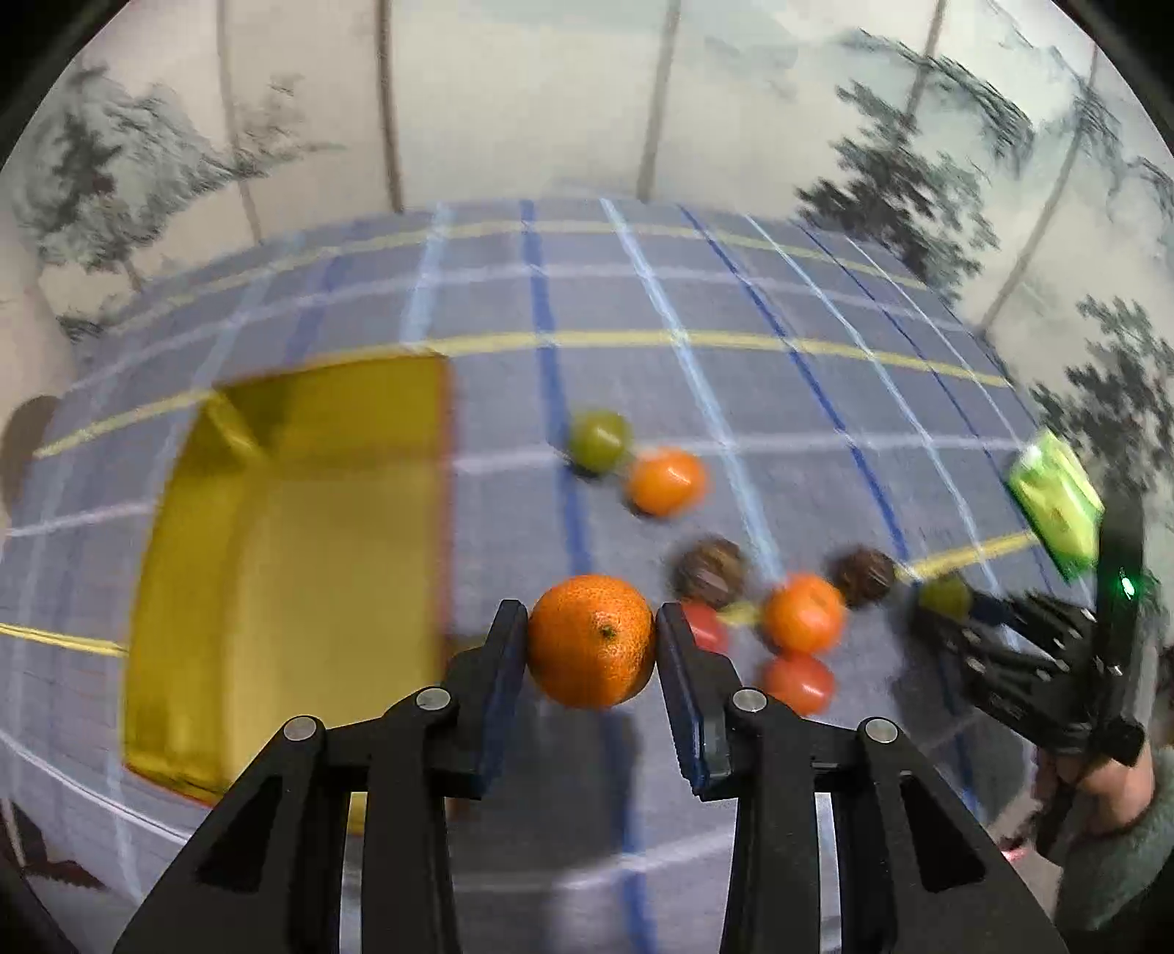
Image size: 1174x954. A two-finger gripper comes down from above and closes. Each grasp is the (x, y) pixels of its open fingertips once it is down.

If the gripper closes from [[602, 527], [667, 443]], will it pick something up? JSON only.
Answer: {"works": false, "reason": "slips"}

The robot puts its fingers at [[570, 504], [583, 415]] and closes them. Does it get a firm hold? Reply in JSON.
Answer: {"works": true}

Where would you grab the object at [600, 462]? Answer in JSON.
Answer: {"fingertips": [[526, 464], [660, 451]]}

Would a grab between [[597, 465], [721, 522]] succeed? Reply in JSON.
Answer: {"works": false, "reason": "blocked"}

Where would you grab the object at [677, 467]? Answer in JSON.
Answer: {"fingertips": [[595, 520], [720, 475]]}

